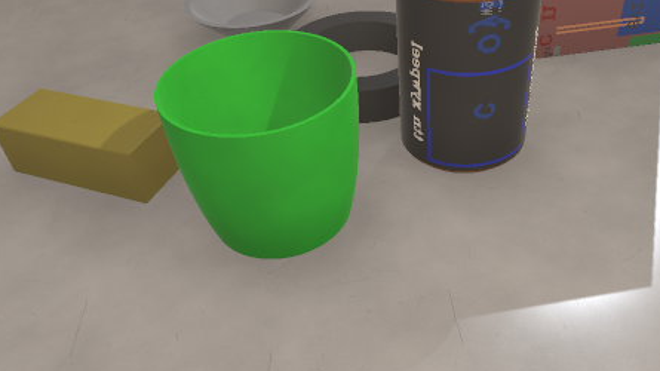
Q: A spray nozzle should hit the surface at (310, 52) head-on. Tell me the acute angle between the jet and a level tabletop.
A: around 1 degree
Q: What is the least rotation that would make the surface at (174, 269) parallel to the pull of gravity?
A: around 90 degrees
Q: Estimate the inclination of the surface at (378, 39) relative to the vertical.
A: around 0 degrees
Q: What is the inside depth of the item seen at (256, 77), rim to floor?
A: around 7.9 centimetres
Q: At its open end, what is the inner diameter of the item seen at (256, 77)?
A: around 8.8 centimetres
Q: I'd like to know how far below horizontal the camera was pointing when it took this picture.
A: around 41 degrees
